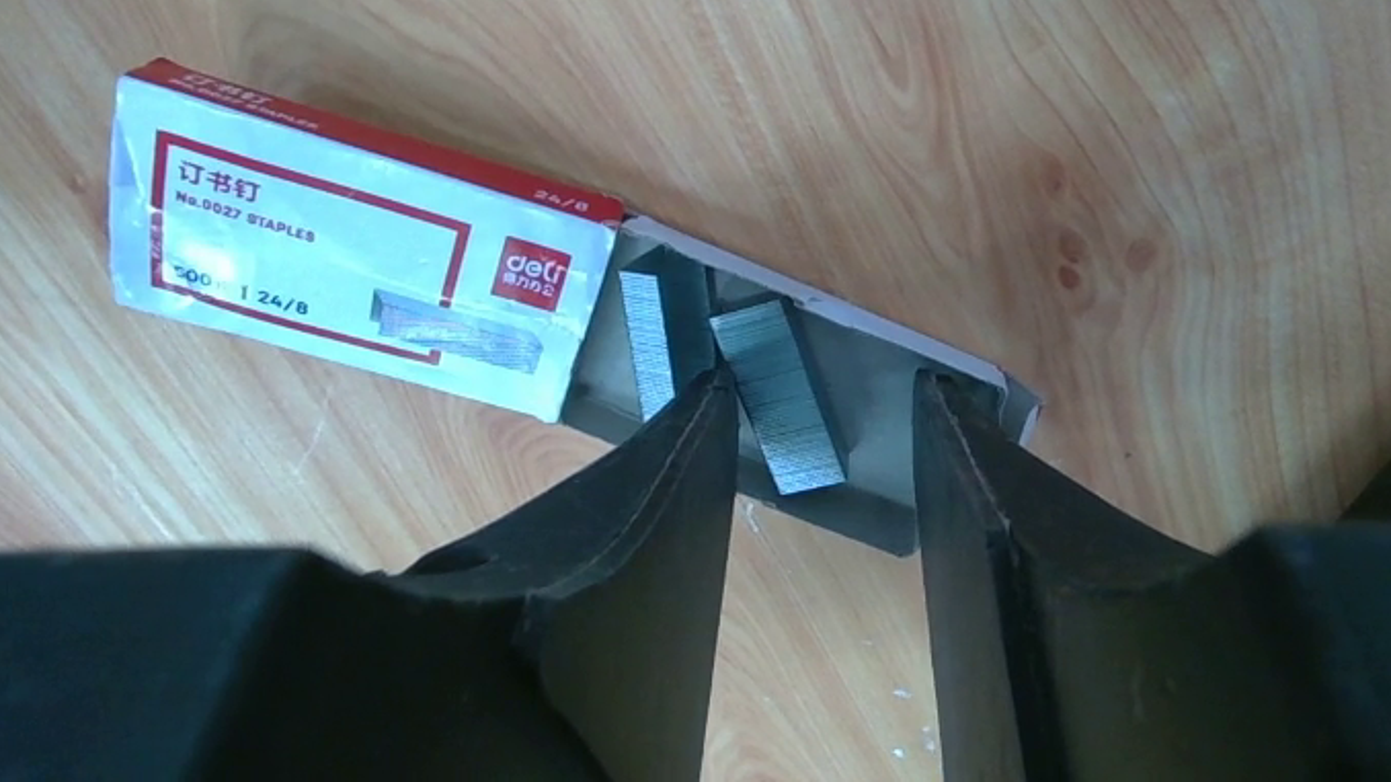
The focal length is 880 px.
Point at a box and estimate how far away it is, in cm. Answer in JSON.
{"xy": [323, 237], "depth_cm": 12.7}
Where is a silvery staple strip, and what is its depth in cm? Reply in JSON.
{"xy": [758, 331], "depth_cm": 14.1}
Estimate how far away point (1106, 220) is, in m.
0.14
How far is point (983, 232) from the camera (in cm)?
13.9
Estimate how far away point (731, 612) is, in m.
0.18
